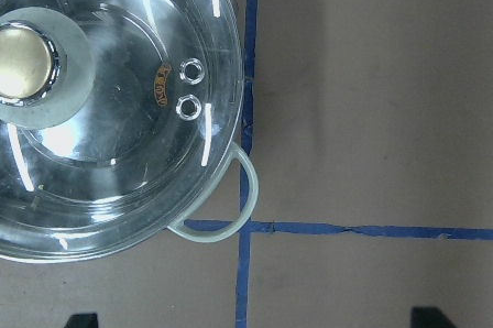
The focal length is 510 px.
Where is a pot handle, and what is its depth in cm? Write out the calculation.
Position in the image: (178, 227)
Opposite edges: (194, 241), (252, 165)
Size in the image = sqrt((252 - 194)^2 + (241 - 165)^2) = 96 px
Physical size: about 6.5 cm
Depth = focal length * physical size / size in the image = 510 * 6.5 / 96 = 34.5 cm
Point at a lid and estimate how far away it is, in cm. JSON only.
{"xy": [53, 70], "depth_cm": 26.2}
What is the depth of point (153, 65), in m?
0.414
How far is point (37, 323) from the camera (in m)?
0.459
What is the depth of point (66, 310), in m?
0.459
